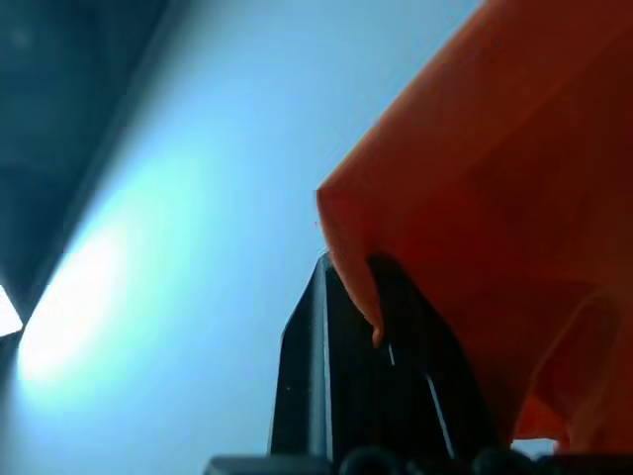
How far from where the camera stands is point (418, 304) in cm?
7.0

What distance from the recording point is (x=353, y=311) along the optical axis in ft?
0.223

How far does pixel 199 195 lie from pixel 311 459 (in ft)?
2.830

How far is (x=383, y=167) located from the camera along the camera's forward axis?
7.6 cm

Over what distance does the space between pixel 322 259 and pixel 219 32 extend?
1004 mm

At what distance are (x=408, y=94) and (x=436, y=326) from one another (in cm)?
4.3

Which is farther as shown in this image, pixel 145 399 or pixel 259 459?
pixel 145 399

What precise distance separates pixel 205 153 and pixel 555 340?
88.0 centimetres

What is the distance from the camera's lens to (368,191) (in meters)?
0.076

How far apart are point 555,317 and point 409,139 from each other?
0.051 meters

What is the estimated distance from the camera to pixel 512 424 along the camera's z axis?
0.068 metres

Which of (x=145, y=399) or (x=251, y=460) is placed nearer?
(x=251, y=460)

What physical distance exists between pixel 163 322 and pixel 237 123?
46.7 cm

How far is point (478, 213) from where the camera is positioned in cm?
9.5

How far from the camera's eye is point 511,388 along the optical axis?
0.238 ft

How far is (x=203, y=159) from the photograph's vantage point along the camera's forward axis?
2.886 ft

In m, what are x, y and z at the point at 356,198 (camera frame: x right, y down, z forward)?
(0.008, -0.008, 0.075)

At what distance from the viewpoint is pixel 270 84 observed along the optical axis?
81.0cm

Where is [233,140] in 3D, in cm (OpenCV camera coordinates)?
(-17.2, -21.2, 83.8)

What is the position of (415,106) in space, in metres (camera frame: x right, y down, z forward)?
(0.019, -0.025, 0.074)
